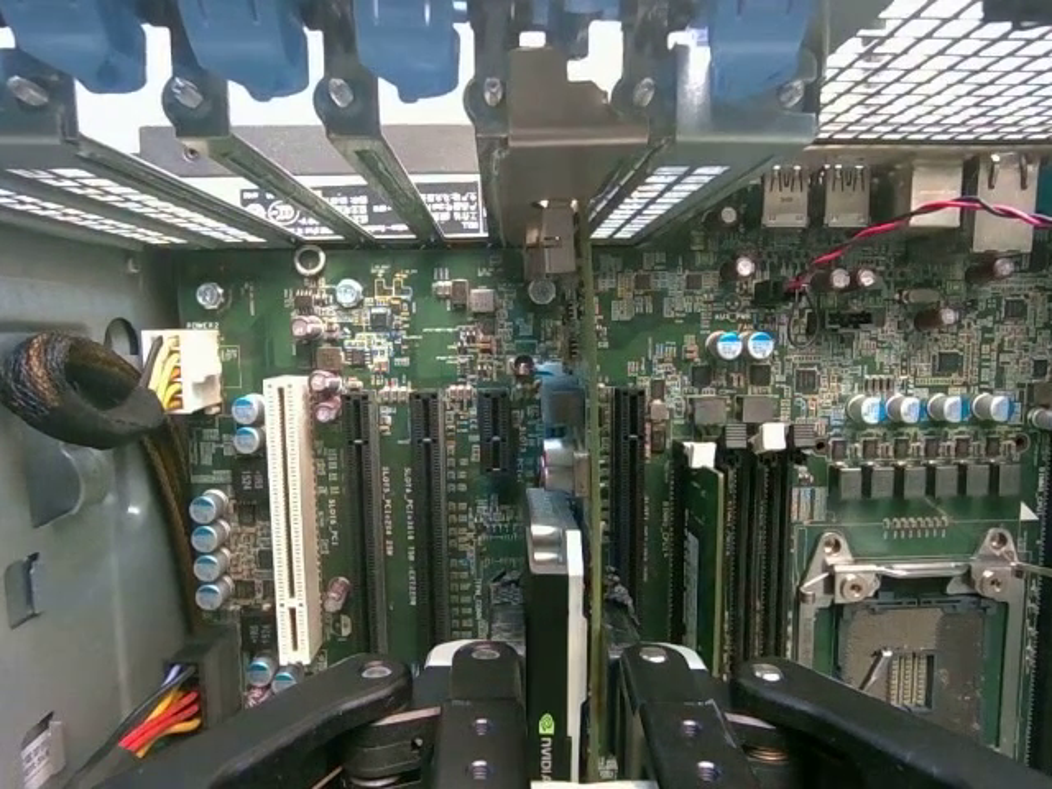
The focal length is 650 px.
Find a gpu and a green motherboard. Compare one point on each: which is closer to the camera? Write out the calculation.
Gpu: pixel (558, 592), depth: about 12.8 cm
Green motherboard: pixel (410, 331), depth: about 19.8 cm
Comparison: 12.8 < 19.8
Closer: gpu
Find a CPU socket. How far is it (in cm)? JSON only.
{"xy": [903, 615], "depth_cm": 21.0}
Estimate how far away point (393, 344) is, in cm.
19.9
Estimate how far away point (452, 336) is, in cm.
19.9
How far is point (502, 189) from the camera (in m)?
0.12
